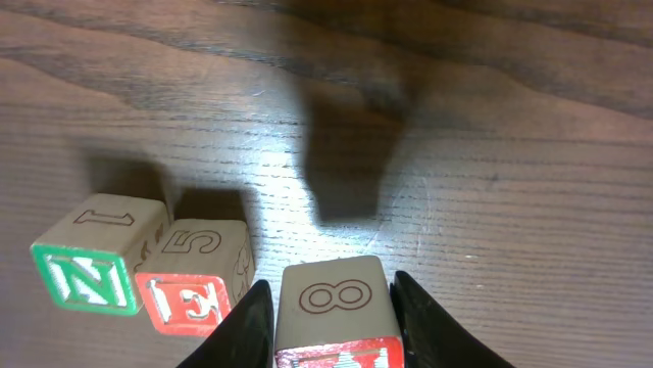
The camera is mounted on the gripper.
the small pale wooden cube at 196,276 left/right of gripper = left
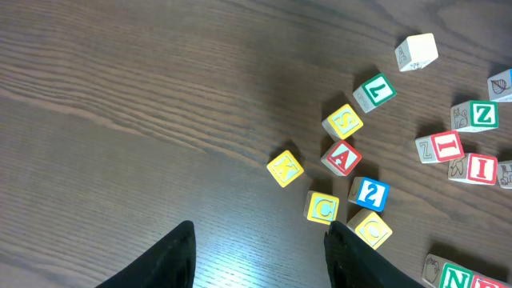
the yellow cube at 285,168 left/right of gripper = right
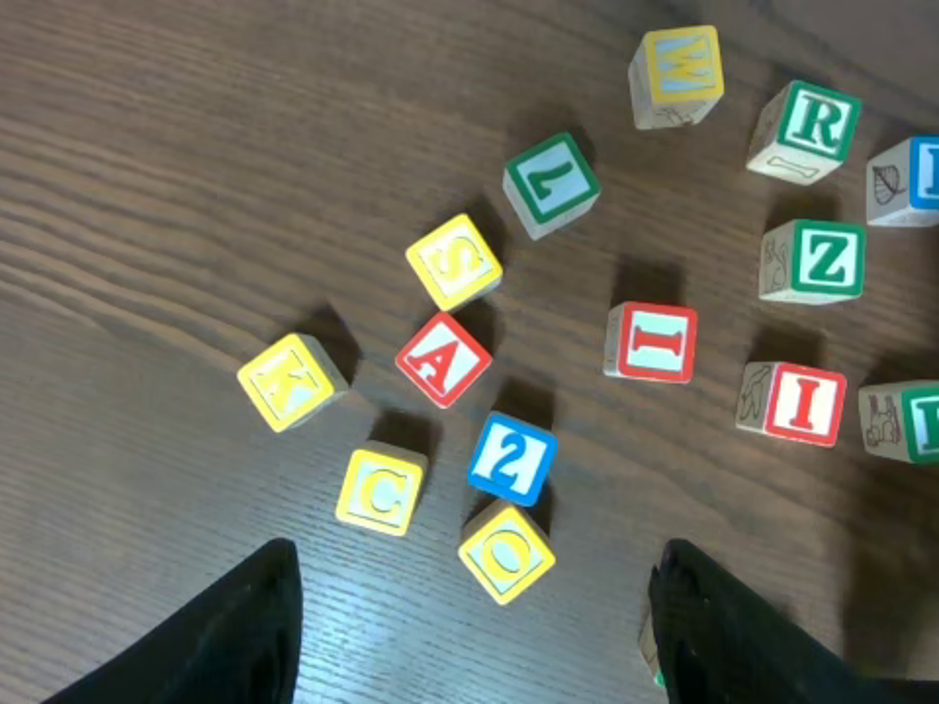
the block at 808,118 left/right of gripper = right
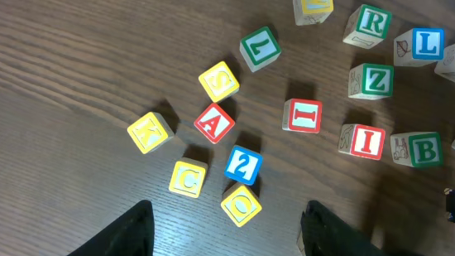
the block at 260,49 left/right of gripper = right
